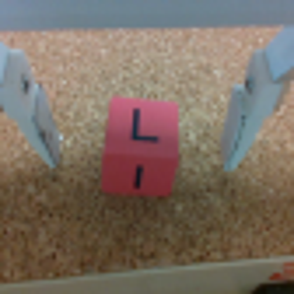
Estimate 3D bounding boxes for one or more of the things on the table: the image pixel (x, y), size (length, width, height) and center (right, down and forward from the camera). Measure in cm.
red letter cube: [141, 138]; [3.7, 3.4, 3.6]; [-0.4, 0.1, 18.6] cm

